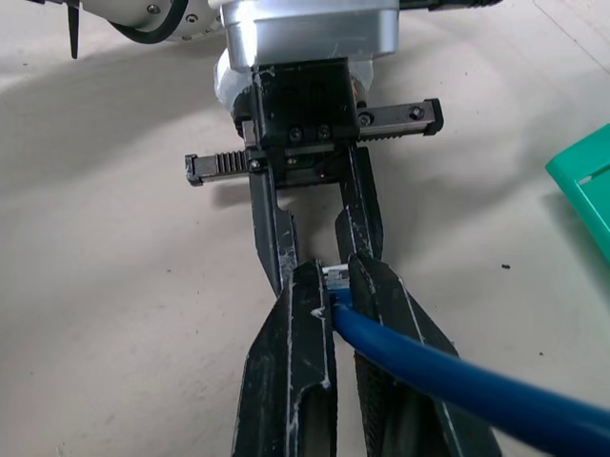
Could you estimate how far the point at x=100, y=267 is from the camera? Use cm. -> 16.5 cm.
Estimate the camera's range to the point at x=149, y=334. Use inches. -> Close to 6.0 in.
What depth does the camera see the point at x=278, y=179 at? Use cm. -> About 16.3 cm from the camera.
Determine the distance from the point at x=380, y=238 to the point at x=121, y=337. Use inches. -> ~4.4 in
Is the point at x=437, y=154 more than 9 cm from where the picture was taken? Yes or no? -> yes
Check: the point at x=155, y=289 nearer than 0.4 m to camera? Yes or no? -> yes
